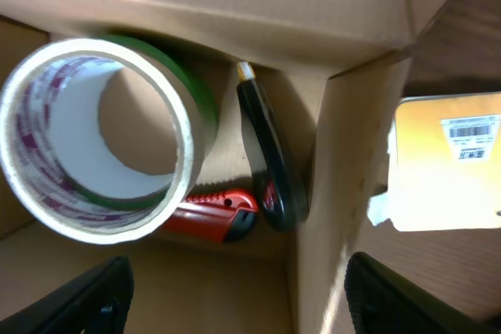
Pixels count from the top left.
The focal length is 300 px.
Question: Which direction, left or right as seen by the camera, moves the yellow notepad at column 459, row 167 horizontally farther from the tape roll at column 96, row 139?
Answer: right

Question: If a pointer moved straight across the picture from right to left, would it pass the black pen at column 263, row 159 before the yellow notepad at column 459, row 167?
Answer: no

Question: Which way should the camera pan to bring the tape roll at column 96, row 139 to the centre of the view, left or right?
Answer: left

